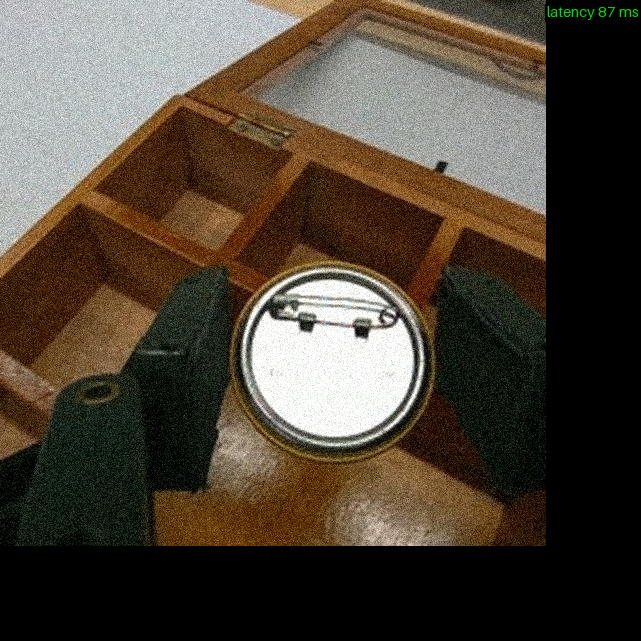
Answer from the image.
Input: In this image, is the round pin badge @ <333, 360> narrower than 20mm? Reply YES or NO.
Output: NO
